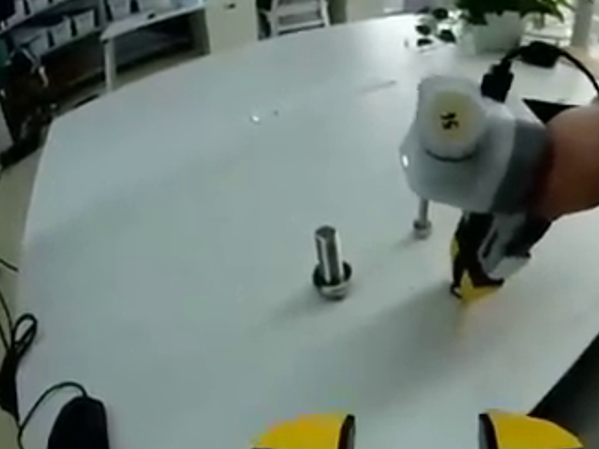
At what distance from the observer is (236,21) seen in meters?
3.128

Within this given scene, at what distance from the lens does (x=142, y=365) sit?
32.8 centimetres

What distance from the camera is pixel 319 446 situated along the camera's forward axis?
0.280 feet

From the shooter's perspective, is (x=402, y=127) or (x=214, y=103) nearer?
(x=402, y=127)

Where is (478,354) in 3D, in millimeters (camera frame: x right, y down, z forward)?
(142, 107, 281)

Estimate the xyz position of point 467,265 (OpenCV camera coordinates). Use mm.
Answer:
(133, 33, 289)

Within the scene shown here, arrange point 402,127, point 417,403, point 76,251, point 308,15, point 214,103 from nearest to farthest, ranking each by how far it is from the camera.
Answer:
1. point 417,403
2. point 76,251
3. point 402,127
4. point 214,103
5. point 308,15

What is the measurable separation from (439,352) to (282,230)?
21.8 cm

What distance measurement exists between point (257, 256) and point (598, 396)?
1.160 feet

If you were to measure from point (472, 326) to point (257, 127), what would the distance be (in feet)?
1.591

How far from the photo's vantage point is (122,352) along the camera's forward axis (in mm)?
342

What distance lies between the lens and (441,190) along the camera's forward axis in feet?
0.676

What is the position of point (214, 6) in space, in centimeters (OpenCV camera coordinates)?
(-85.2, -186.0, 297.0)

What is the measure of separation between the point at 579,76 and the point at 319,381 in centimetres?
98.4

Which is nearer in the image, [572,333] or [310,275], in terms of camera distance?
[572,333]

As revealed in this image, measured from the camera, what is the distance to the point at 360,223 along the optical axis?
427mm

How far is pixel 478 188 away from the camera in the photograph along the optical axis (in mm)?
198

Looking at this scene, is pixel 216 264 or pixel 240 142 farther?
pixel 240 142

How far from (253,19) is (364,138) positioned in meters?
3.160

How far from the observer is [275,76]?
86.4 cm

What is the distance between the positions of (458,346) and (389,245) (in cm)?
13.5

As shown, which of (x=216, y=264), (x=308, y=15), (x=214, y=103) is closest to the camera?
(x=216, y=264)

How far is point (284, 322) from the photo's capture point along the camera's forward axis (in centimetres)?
34.1
